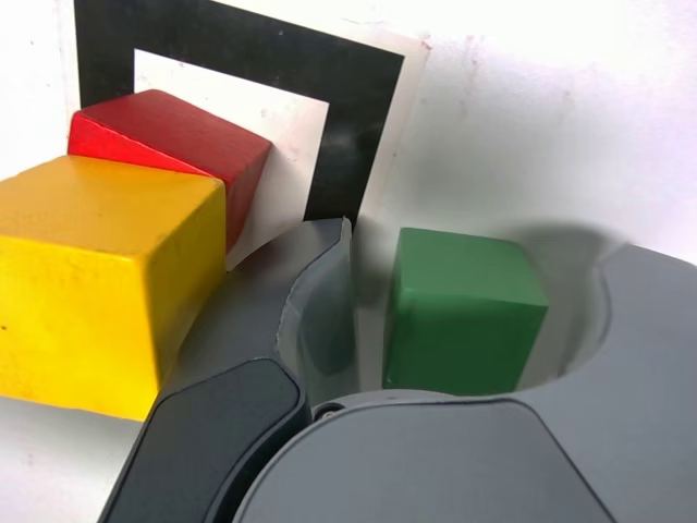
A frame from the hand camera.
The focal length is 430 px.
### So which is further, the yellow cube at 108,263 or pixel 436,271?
pixel 436,271

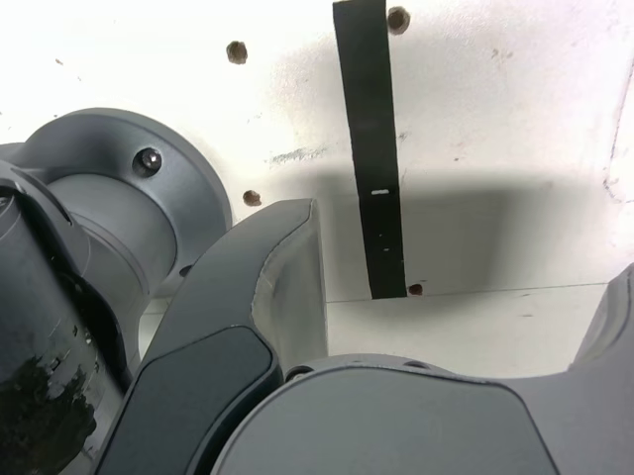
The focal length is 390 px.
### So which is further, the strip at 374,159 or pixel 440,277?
pixel 440,277

